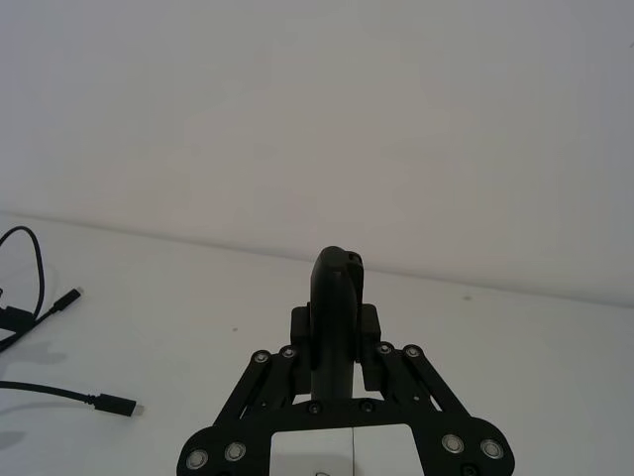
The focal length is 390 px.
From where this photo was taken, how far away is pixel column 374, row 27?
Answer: Roughly 0.44 metres
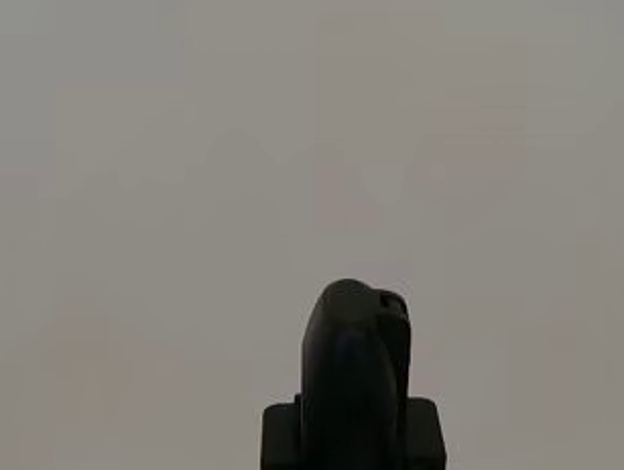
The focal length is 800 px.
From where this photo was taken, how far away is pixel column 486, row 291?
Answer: Roughly 0.44 metres
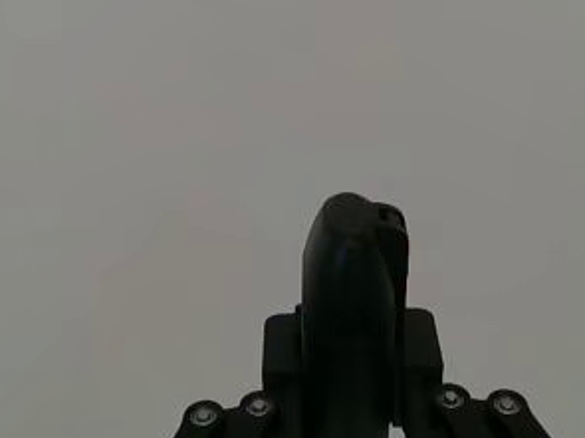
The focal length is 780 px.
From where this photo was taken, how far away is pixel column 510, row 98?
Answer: Roughly 0.48 metres
